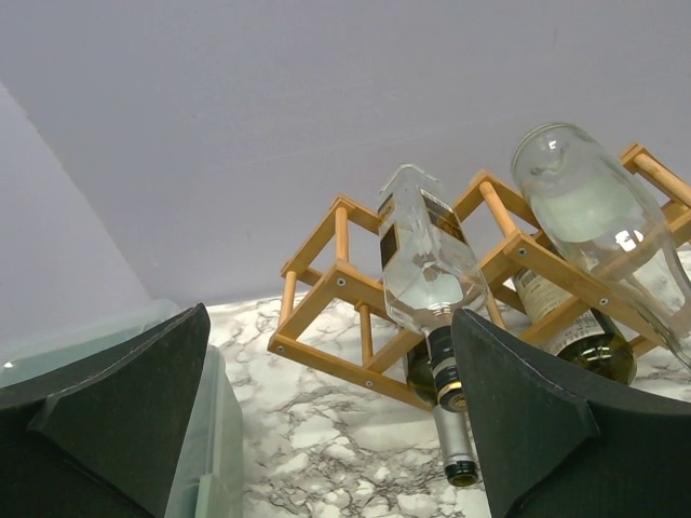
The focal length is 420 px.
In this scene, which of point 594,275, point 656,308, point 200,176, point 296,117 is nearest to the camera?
point 656,308

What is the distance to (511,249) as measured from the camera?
13.56 inches

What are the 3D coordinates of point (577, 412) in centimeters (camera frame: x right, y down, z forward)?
(3.8, 2.4, 6.9)

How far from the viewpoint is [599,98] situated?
0.523m

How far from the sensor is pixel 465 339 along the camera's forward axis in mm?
133

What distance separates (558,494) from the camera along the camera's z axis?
0.076 metres

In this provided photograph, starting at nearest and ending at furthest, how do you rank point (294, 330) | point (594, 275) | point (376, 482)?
point (594, 275)
point (294, 330)
point (376, 482)

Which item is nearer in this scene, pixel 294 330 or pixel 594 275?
pixel 594 275

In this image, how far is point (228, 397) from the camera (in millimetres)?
471

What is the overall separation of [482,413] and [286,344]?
31.1 centimetres

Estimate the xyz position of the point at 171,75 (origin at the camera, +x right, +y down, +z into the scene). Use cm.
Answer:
(-22.0, -23.4, 51.7)

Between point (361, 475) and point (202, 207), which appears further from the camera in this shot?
point (202, 207)

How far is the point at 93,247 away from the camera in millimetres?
627

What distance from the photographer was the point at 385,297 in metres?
0.343

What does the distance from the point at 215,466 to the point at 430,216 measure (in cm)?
29.2

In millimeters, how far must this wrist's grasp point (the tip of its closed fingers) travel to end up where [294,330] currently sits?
270

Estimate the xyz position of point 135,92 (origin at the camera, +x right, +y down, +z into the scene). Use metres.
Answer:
(-0.270, -0.218, 0.531)

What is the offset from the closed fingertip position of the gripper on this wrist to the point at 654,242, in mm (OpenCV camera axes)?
(233, -35, 161)

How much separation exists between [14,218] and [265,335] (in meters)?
0.354

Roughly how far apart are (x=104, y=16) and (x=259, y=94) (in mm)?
189

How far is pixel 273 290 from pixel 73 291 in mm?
294

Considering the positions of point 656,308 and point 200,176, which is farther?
point 200,176

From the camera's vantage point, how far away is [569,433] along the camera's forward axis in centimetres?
7.2

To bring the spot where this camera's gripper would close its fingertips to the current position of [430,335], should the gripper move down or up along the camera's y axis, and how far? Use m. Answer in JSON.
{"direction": "down", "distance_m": 0.031}

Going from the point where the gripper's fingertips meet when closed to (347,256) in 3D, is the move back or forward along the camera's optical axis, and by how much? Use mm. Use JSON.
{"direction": "forward", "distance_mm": 233}

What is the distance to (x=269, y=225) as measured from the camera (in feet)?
2.135
